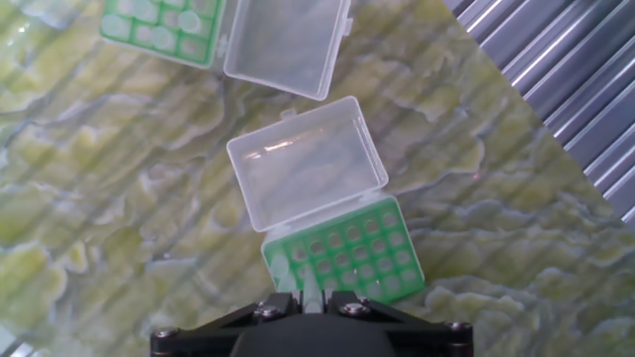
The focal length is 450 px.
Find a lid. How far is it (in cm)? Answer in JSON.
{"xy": [305, 162], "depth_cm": 50.9}
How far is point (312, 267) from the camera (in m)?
0.39
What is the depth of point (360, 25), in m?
0.49
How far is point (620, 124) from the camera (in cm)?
53.5
